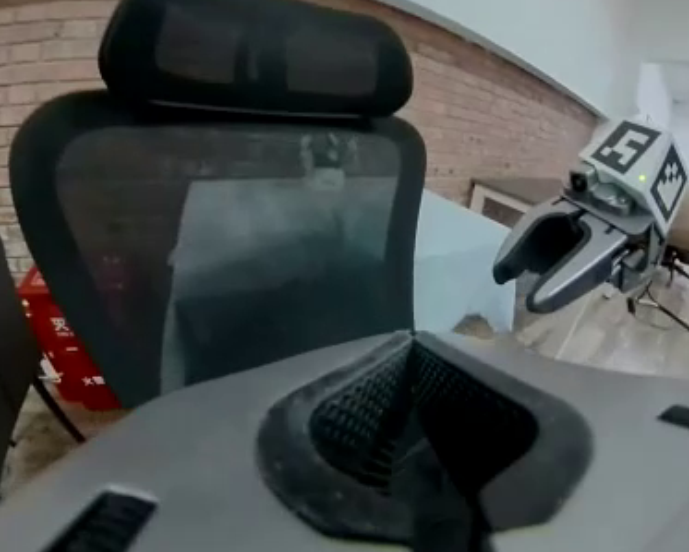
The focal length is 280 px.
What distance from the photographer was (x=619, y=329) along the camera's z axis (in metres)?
1.213

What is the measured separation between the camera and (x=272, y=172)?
0.317 metres

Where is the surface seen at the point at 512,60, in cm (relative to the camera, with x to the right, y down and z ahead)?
(77.2, -100.0, 89.1)

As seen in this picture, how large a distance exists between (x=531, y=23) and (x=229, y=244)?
5.032ft

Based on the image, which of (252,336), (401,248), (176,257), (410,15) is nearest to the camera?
(176,257)

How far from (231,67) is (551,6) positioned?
1.652 meters

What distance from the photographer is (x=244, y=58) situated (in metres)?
0.225

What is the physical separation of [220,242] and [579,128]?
2557 millimetres

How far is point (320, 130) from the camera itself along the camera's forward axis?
0.323 meters

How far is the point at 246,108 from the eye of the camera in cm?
26.3

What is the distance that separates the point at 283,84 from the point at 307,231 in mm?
188

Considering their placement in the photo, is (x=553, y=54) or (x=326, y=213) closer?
(x=326, y=213)

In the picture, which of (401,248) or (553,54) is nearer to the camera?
(401,248)

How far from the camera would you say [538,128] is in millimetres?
1310

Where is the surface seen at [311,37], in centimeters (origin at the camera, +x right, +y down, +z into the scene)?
(-5.1, -25.9, 24.3)

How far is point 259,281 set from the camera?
36.2 centimetres

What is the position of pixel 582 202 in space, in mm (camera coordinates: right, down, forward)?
(217, -57, 192)

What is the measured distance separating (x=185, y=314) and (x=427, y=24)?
3.929 feet

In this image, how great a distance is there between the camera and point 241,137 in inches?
11.06

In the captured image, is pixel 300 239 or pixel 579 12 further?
pixel 579 12

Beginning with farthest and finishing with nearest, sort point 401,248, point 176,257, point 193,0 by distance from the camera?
1. point 401,248
2. point 176,257
3. point 193,0

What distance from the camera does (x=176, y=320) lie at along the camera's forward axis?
30.4 cm

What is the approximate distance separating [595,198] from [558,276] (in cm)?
8.9
